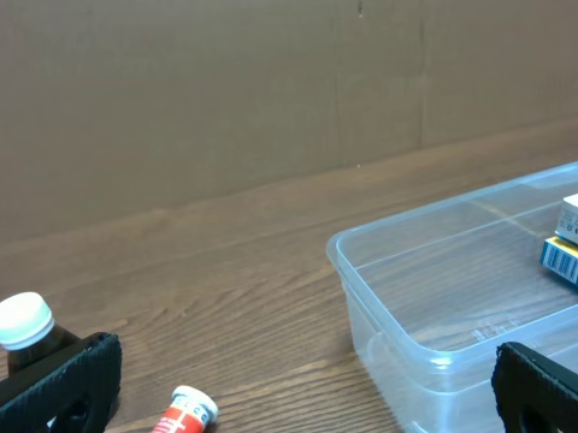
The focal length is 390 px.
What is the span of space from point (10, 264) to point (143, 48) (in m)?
0.330

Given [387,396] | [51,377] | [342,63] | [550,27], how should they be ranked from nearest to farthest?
[51,377] → [387,396] → [342,63] → [550,27]

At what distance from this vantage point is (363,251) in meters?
0.288

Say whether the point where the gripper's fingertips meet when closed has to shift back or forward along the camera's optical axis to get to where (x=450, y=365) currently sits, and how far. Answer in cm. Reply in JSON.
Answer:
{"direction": "forward", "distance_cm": 8.1}

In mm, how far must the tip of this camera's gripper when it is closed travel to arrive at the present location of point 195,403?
195

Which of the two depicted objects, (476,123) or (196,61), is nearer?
(196,61)

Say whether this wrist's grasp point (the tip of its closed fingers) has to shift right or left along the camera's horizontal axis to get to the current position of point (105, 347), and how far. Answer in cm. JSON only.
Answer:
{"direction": "left", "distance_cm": 4.5}

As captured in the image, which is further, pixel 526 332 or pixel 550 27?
pixel 550 27

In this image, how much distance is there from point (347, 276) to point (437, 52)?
1.627ft

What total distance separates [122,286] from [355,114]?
0.409 metres

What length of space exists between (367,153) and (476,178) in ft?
0.575

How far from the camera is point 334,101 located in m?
0.590

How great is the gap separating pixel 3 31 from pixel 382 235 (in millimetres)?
494

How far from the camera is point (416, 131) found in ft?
2.110

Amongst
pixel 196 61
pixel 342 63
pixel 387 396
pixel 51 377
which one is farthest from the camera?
pixel 342 63

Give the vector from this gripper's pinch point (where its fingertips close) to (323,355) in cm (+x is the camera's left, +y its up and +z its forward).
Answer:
(-2.4, -7.7, 21.7)

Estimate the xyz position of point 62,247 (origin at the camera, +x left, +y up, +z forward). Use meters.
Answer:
(0.310, -0.042, 0.546)

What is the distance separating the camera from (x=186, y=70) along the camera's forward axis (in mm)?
527

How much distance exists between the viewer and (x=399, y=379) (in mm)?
232

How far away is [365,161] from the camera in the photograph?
2.119 feet

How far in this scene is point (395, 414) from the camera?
257 mm

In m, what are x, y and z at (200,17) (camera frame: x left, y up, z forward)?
(0.113, 0.255, 0.504)

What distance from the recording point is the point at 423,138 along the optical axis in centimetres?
65.3

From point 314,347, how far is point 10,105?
47.8cm

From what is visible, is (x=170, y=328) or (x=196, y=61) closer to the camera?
(x=170, y=328)

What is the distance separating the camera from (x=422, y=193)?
0.528 meters

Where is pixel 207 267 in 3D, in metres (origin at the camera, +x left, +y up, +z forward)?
(0.091, -0.058, 0.447)
